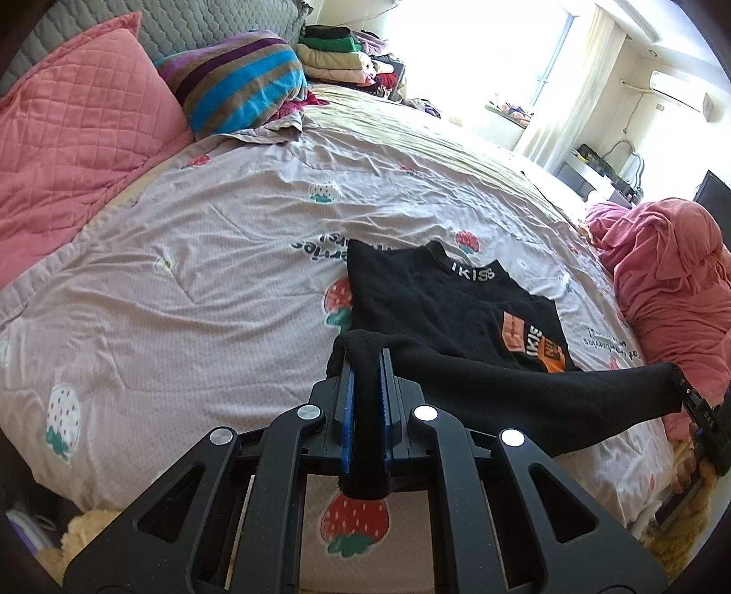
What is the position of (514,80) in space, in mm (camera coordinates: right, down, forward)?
(1601, -2265, 2065)

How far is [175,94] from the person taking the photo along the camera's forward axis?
438 mm

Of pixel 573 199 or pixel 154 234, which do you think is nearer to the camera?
pixel 154 234

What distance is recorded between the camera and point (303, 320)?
0.301 meters

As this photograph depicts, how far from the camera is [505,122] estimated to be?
224.2cm

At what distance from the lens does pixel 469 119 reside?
2288mm

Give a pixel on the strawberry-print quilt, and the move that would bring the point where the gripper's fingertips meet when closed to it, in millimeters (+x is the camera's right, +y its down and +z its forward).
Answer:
(205,283), offset (-186, -44, 162)

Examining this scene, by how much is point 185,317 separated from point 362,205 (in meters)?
0.342

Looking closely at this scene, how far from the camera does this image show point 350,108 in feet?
3.403

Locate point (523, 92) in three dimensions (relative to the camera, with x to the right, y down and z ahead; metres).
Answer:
(1.740, -2.188, 2.137)

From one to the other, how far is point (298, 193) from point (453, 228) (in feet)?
1.010

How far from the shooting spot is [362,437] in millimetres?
101

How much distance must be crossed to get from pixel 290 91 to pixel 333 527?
0.948 metres

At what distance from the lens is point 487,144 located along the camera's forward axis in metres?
1.390

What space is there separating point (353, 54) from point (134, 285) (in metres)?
1.836

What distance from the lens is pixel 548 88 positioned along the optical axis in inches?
74.02

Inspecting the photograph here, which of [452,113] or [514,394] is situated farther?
[452,113]

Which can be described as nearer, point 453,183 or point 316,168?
point 316,168
